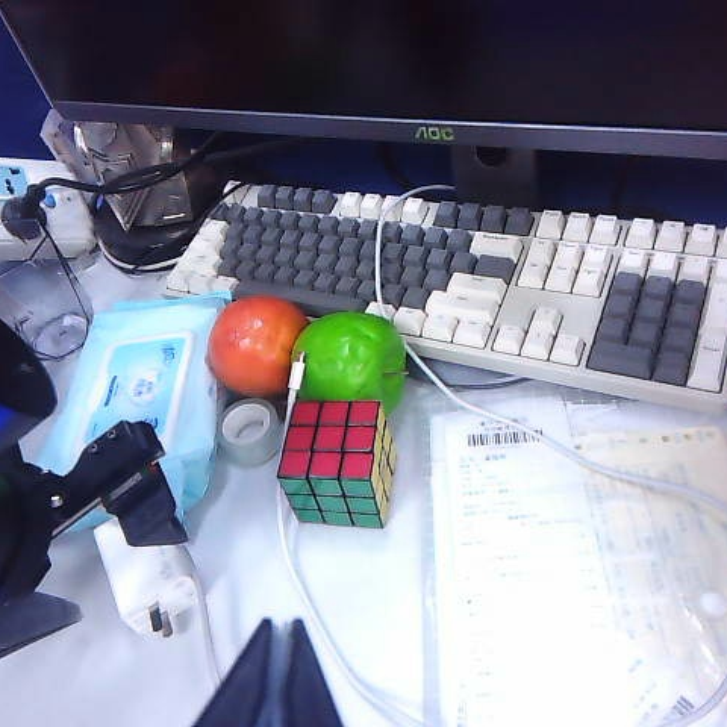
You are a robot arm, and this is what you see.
The arm's lateral step to align the jaws with the monitor is one hundred sixty millimetres right.
Counting only the direction the gripper points, the green apple is ahead of the jaw tips by three hundred twenty-one millimetres.
The tape roll is located four hundred eight millimetres from the end effector's fingertips.
To grasp the keyboard at (603, 303), the jaws have to slide right.
Counting only the direction the gripper points, the paper sheet at (594, 597) is ahead of the jaw tips by one hundred ninety millimetres.
To reach the paper sheet at (594, 597), the hand has to go right.
